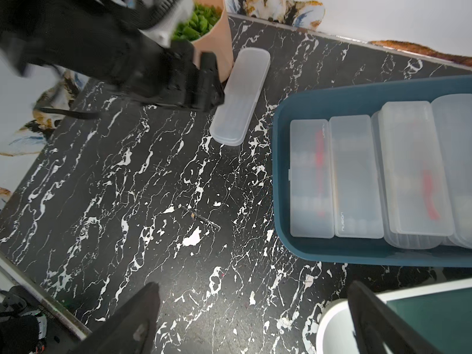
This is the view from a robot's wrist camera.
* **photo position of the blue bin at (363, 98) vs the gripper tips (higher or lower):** higher
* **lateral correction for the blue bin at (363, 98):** right
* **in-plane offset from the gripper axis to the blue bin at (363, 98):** right by 0.181 meters; up by 0.052 meters
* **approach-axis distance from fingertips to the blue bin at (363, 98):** 0.291 meters
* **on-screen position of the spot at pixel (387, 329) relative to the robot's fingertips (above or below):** below
